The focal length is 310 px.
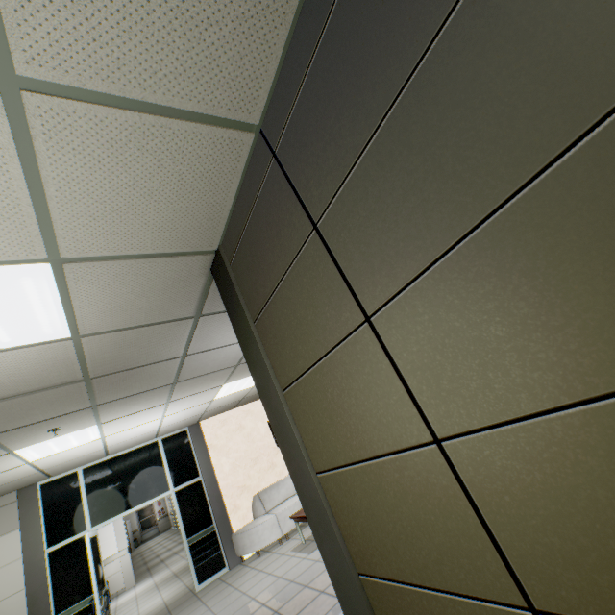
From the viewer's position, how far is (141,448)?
7.38m

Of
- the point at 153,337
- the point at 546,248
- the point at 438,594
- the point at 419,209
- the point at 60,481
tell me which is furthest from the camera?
the point at 60,481

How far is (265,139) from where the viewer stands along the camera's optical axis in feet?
5.36

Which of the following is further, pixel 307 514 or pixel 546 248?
pixel 307 514

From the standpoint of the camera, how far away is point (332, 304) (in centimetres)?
141

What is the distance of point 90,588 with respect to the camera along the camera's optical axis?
19.3 feet

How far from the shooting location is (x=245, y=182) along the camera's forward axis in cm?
188

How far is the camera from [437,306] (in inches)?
39.1

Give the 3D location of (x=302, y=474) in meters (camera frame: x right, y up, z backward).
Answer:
(-0.03, -0.99, -1.83)

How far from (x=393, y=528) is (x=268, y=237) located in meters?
1.54

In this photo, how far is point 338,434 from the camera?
1529mm

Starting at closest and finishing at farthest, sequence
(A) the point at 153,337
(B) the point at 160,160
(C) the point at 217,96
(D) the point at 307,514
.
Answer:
(C) the point at 217,96
(B) the point at 160,160
(D) the point at 307,514
(A) the point at 153,337

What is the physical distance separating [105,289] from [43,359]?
3.52 ft

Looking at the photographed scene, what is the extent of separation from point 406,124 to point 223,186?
4.00 feet

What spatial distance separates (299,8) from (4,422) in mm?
4553

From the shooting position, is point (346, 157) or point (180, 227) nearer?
point (346, 157)

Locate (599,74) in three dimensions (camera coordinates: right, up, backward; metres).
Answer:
(0.59, 0.47, -0.63)

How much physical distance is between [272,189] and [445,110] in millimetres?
976

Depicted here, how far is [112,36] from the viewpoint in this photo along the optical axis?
1.09 meters

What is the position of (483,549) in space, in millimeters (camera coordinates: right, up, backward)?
(572, -784, -998)

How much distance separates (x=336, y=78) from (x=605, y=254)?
3.49 feet

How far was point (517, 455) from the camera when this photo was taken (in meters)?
0.87

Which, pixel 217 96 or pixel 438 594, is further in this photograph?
pixel 217 96
